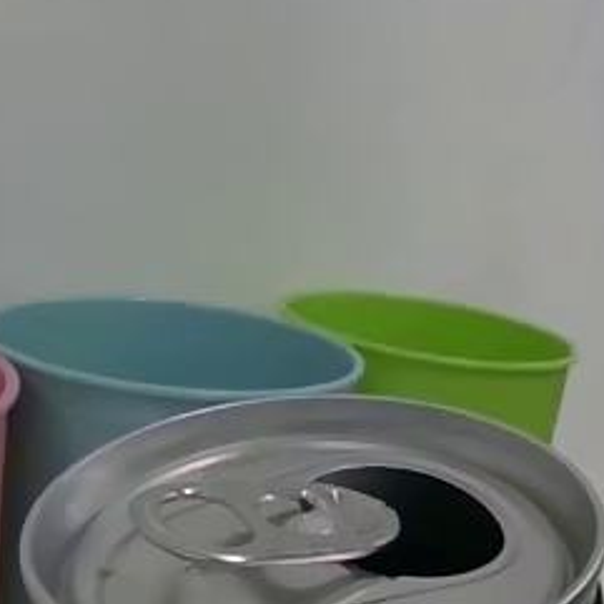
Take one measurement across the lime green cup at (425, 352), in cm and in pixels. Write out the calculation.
Physical size ~ 16.1 cm
Endpoints: (288, 317), (563, 387)
Size in the image = sqrt((563 - 288)**2 + (387 - 317)**2) = 284 px
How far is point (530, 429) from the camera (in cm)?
50.4
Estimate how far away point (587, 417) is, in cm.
91.2
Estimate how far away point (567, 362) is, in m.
0.506
